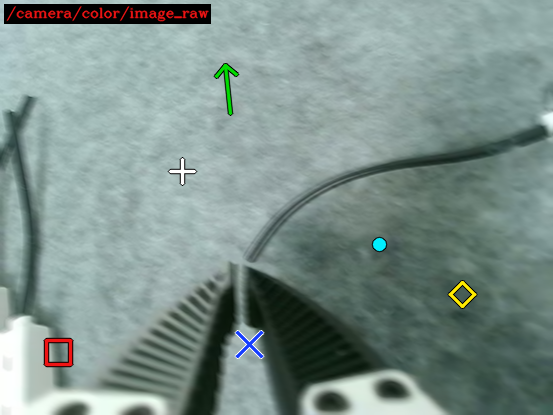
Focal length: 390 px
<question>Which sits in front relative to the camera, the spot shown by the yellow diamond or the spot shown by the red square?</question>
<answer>the spot shown by the yellow diamond</answer>
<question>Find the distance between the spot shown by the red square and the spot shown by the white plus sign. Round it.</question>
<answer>11 cm</answer>
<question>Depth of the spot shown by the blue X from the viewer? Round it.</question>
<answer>16 cm</answer>
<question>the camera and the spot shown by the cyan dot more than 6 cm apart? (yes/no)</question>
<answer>yes</answer>
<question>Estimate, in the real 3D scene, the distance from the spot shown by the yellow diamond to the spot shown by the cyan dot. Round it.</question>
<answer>3 cm</answer>
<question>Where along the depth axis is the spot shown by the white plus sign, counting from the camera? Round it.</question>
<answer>20 cm</answer>
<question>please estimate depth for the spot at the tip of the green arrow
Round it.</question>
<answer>20 cm</answer>
